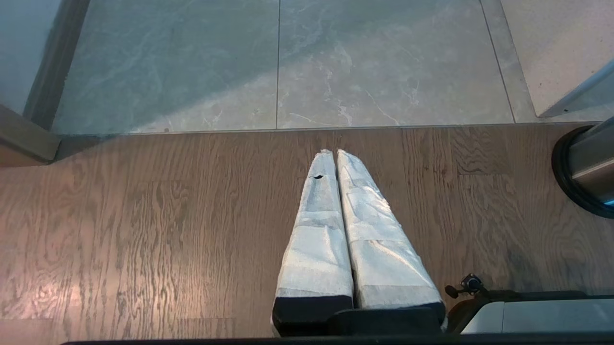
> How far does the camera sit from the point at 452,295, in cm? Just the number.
64.8
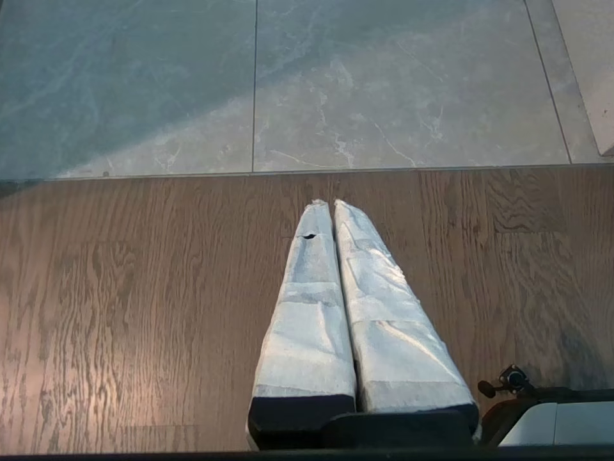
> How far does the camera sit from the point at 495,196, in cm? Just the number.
78.1
